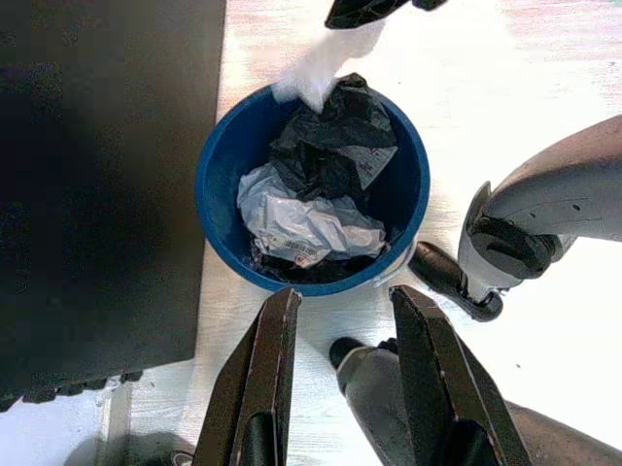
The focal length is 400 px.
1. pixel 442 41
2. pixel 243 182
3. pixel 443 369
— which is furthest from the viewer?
pixel 442 41

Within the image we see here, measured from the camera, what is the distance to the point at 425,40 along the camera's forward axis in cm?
84.9

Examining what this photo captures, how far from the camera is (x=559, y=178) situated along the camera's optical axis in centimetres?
27.9

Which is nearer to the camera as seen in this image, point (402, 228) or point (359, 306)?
point (402, 228)

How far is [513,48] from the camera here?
0.84m

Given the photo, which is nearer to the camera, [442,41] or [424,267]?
[424,267]

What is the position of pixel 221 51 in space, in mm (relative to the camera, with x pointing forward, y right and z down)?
(858, -197, -389)

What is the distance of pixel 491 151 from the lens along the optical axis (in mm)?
767

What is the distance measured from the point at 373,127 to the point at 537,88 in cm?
50.7

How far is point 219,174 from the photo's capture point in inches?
21.58

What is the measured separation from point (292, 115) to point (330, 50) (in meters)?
0.11

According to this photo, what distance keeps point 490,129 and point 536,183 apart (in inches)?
21.13

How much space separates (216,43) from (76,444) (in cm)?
79.3

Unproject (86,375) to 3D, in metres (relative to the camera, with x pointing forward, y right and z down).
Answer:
(0.421, -0.239, 0.152)

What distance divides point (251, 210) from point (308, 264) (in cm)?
11.5

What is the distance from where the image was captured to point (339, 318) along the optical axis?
69.7 cm

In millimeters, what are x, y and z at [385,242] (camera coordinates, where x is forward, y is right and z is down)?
(542, 99, 14)

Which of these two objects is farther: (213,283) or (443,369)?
(213,283)

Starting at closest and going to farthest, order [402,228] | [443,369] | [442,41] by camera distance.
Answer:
1. [443,369]
2. [402,228]
3. [442,41]

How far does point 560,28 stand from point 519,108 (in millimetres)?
225

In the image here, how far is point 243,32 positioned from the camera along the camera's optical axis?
87.3 cm

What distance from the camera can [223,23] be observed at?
0.91m

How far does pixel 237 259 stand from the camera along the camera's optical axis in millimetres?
486
